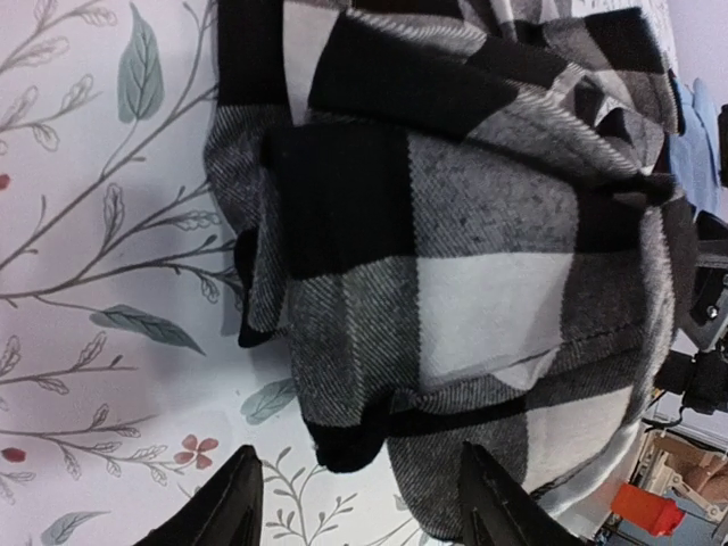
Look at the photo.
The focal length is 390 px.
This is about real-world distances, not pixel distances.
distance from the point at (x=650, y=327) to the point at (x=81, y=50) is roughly 165 millimetres
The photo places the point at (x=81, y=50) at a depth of 73 millimetres.
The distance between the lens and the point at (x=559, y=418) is 88 millimetres.
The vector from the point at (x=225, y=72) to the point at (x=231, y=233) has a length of 46 millimetres.
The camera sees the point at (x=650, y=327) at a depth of 79 millimetres.
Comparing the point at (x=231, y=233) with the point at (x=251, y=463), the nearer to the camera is the point at (x=251, y=463).
